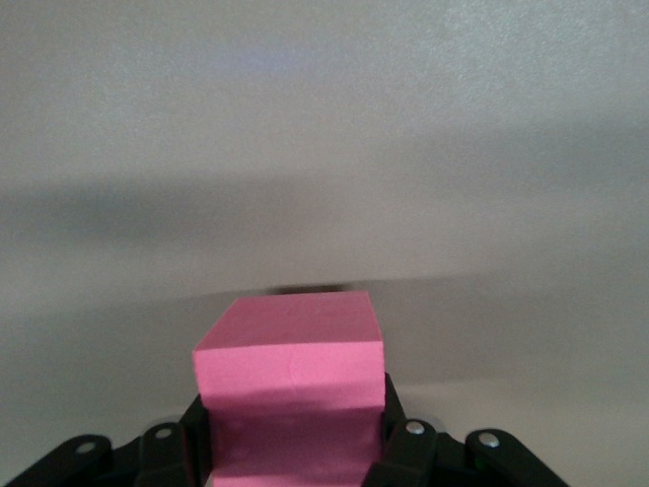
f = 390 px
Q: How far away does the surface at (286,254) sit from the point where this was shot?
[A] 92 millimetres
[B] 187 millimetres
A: B
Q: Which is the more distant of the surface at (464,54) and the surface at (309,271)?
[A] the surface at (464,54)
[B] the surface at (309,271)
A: B
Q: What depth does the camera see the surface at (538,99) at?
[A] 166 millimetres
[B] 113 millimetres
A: A
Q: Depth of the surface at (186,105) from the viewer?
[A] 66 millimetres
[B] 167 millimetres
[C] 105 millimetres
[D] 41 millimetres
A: B
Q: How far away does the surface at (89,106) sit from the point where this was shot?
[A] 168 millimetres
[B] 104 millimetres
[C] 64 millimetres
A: A
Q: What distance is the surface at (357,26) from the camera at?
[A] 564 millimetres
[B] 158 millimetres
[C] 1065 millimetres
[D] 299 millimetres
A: B
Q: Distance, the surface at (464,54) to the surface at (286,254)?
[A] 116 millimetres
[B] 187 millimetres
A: A
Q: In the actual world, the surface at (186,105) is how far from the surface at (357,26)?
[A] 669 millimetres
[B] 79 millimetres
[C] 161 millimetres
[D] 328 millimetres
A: B
